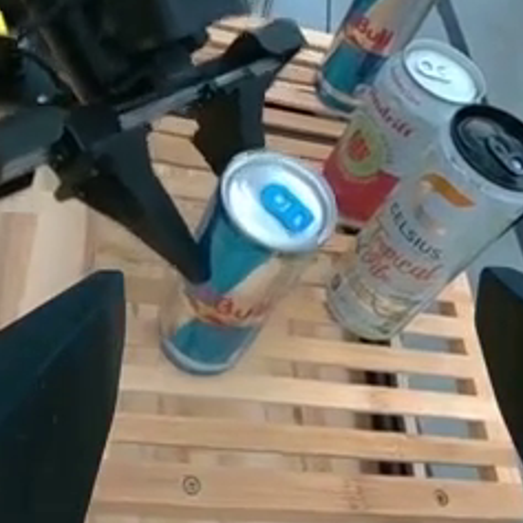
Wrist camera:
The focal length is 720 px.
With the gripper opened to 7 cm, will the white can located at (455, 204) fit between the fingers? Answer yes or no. Yes.
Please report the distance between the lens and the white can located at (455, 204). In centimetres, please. It's about 34.1 cm away.
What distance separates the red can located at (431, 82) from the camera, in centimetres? It's about 42.6 cm away.
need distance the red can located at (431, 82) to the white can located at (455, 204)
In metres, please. roughly 0.110 m
